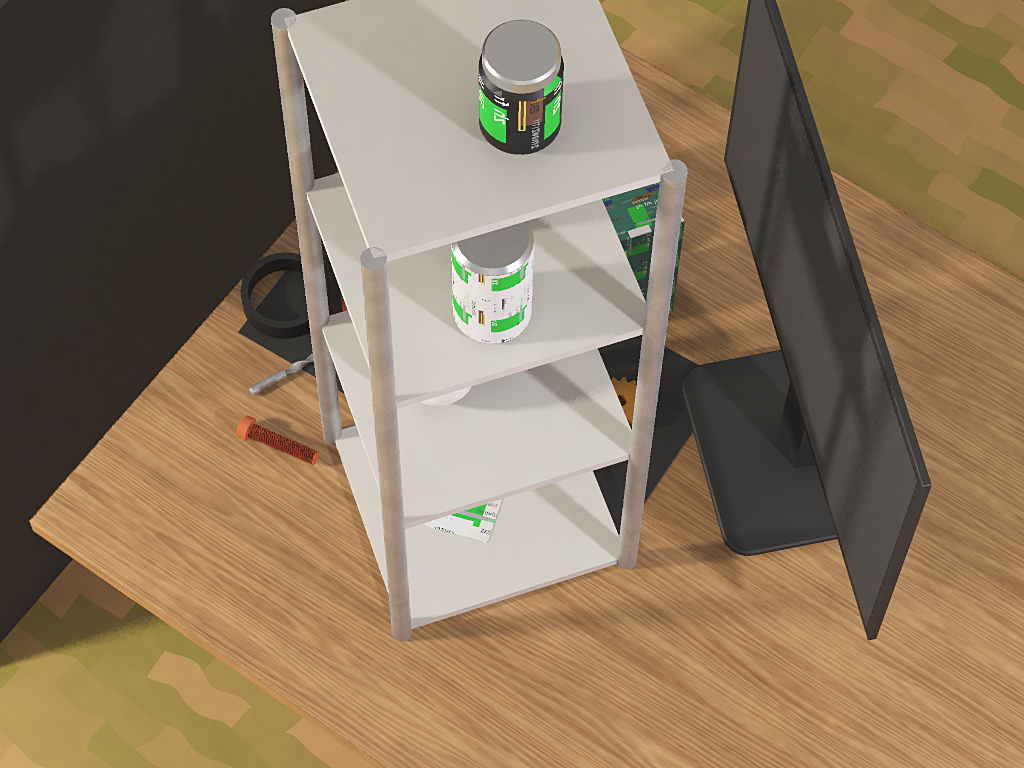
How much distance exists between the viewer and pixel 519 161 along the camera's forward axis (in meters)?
1.93

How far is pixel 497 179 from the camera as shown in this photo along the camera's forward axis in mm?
1920

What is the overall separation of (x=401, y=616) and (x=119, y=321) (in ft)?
2.71

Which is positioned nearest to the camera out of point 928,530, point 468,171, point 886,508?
point 468,171

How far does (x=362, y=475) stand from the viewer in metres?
2.60

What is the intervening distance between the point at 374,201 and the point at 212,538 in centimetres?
75.9

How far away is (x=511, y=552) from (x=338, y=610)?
18.3 centimetres

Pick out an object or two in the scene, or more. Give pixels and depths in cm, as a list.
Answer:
- jar (520, 87): 184.8 cm

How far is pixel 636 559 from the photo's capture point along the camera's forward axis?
2563 millimetres

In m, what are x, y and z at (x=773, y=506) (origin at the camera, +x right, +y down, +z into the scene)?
(0.266, 0.124, 2.591)

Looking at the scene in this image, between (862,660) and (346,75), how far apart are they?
2.943ft

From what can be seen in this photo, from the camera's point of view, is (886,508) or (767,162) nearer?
(886,508)

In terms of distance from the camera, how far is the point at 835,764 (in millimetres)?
2476

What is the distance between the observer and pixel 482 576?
255.2 centimetres

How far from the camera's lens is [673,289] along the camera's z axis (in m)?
2.66

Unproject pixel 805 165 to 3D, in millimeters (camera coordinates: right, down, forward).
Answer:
(263, -196, 2282)

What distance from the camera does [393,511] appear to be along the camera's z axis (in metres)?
2.26

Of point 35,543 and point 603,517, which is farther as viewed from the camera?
point 35,543
